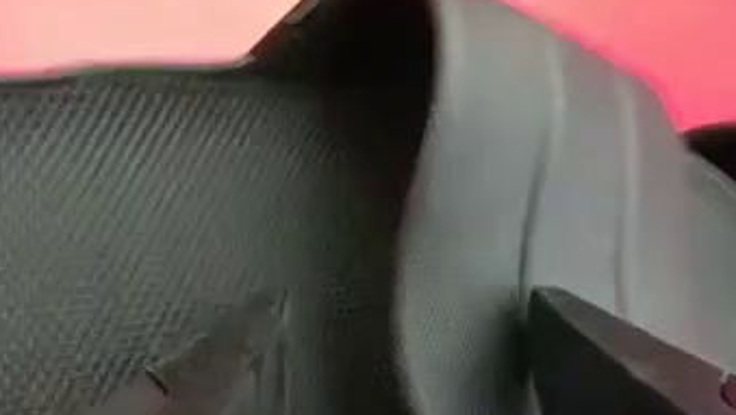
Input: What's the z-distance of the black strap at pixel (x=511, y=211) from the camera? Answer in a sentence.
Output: Along the camera's viewing axis, the black strap at pixel (x=511, y=211) is 4.3 in out.
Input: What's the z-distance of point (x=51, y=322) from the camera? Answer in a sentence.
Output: Along the camera's viewing axis, point (x=51, y=322) is 3.7 in out.
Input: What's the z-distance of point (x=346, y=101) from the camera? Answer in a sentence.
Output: Along the camera's viewing axis, point (x=346, y=101) is 4.9 in out.
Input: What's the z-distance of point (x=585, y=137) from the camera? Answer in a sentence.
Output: Along the camera's viewing axis, point (x=585, y=137) is 4.7 in out.
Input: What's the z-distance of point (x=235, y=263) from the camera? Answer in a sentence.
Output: Along the camera's viewing axis, point (x=235, y=263) is 4.3 in out.
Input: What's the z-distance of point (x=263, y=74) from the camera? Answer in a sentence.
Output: Along the camera's viewing axis, point (x=263, y=74) is 4.6 in out.
